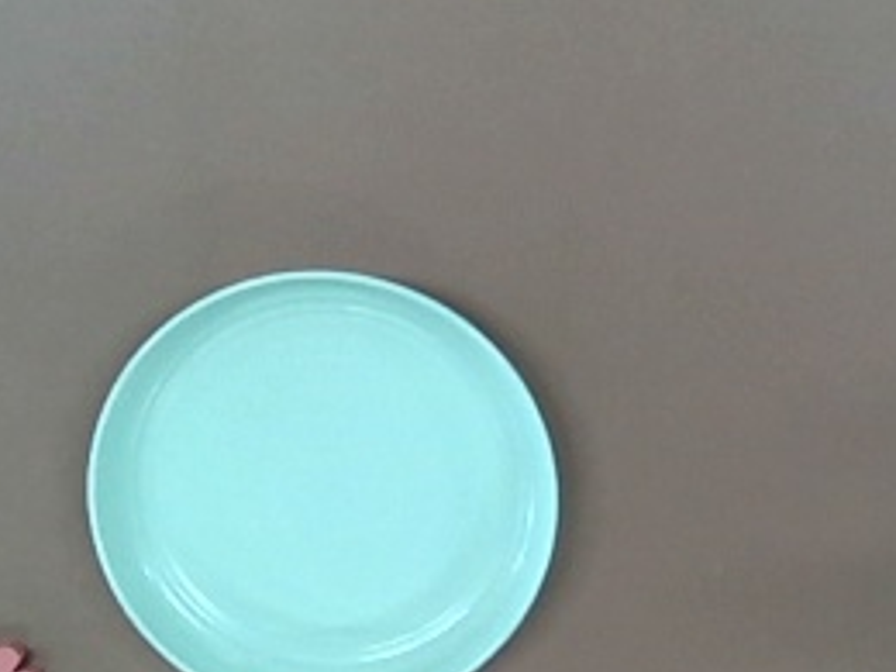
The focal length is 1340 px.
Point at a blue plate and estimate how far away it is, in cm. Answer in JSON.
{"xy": [322, 466], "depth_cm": 58.4}
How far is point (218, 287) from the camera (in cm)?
57.2
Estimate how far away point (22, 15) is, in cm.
54.6
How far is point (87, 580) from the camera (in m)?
0.60
